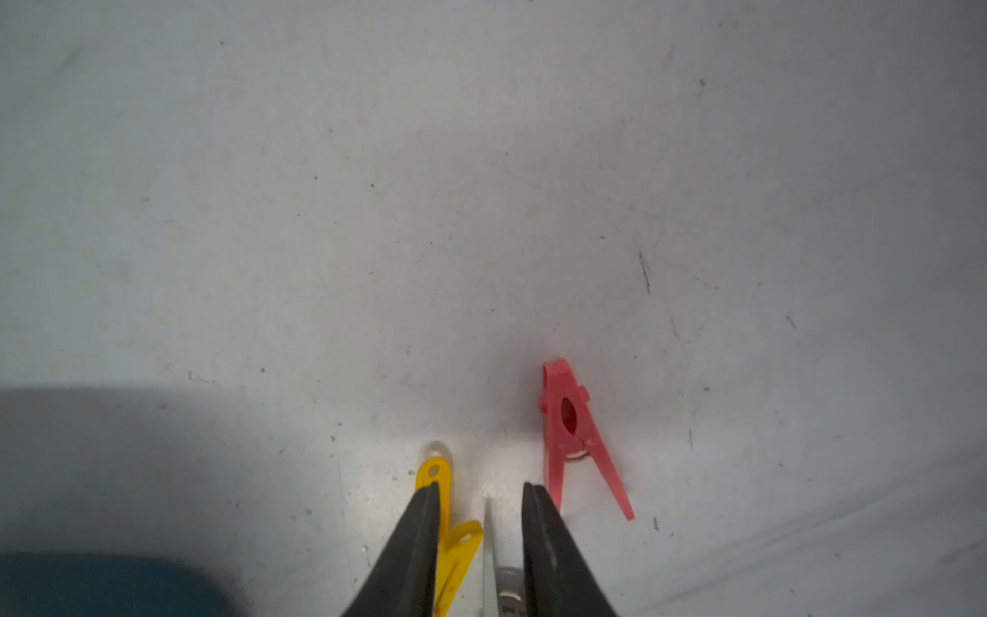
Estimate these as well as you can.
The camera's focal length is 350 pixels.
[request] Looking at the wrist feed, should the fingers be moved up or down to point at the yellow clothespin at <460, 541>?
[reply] down
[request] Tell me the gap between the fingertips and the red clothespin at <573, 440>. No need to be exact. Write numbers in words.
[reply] three centimetres
